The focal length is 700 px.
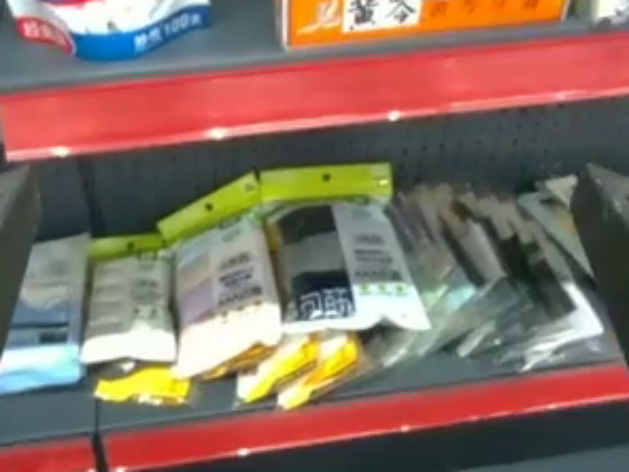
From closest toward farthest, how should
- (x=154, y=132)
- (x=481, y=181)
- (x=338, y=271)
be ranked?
(x=154, y=132) → (x=338, y=271) → (x=481, y=181)

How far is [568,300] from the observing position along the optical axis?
31.42 inches

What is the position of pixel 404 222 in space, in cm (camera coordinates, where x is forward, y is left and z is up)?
(86.4, -10.3, 1.7)

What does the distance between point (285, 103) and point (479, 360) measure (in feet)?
1.44

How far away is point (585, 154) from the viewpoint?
1007 mm

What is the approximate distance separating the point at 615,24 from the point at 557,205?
1.690 ft

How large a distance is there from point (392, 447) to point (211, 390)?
1.337 feet

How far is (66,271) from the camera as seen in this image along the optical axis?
77.2cm

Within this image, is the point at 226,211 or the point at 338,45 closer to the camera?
the point at 338,45

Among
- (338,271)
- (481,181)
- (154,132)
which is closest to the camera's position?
(154,132)

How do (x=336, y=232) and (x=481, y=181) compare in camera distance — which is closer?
(x=336, y=232)

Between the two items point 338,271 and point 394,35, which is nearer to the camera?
point 394,35

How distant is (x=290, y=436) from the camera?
728mm

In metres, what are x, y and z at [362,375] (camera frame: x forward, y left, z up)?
(0.724, -0.044, -0.139)

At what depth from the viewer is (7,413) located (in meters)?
0.70

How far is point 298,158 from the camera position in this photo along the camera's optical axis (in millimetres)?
889

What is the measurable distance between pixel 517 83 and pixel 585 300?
40.8 centimetres

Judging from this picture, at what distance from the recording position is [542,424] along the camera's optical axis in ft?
3.58

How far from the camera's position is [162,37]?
433 mm

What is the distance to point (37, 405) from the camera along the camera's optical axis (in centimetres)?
70.9

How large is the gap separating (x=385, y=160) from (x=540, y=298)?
25.6 cm

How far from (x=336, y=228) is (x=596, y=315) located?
0.955ft

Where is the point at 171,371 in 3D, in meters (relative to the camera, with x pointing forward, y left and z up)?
(0.741, 0.154, -0.142)
